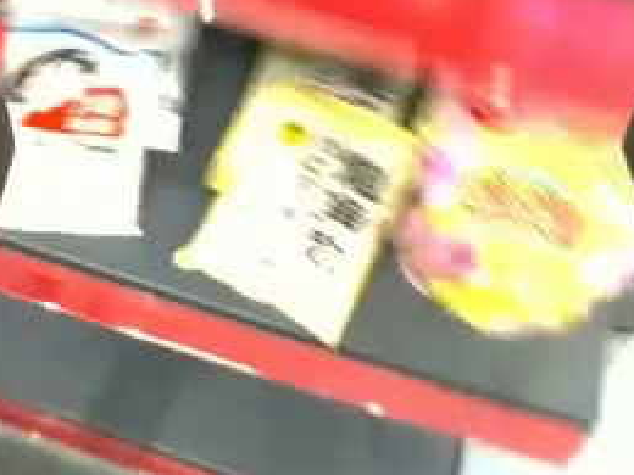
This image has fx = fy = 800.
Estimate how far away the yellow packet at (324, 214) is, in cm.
62.8
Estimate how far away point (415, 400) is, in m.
0.612
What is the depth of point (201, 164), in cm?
67.2
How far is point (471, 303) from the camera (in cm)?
59.7
